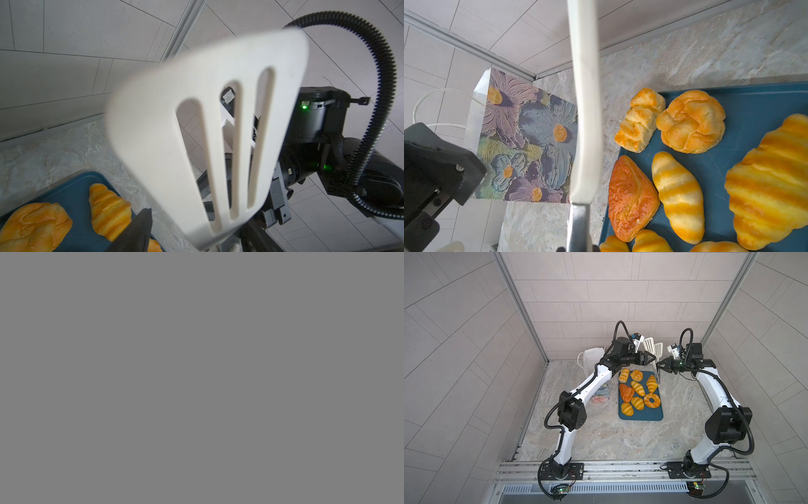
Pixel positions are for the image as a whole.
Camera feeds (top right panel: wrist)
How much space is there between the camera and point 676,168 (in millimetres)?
314

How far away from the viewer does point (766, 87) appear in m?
0.299

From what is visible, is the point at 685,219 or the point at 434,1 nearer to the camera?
the point at 685,219

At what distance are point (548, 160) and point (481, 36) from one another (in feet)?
1.765

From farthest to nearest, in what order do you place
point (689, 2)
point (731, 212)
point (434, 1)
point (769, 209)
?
point (434, 1), point (689, 2), point (731, 212), point (769, 209)

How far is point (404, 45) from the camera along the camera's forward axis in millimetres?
561

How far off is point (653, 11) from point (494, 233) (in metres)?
0.931

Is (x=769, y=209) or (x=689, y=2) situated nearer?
(x=769, y=209)

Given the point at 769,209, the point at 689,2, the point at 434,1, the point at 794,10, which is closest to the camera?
the point at 769,209

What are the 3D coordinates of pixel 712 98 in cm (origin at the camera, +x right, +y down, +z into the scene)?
(14.4, -3.3, 30.9)

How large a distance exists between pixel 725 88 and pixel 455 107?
80.7 centimetres

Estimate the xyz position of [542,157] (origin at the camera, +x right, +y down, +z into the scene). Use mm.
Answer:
(-125, 58, 358)

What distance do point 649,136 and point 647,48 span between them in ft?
0.630

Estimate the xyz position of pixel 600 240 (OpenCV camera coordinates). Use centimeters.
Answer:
(-1.3, 22.8, 39.7)

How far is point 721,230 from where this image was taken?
28.6 cm

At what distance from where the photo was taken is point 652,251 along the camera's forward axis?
294 mm

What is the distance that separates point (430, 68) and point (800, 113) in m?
0.917

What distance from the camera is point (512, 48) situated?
678 mm

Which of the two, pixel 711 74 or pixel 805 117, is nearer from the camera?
pixel 805 117

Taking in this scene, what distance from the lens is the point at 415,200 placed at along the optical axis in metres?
0.124

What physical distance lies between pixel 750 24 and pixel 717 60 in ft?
0.186

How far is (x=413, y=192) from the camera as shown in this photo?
0.408ft

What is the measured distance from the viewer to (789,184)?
0.743ft
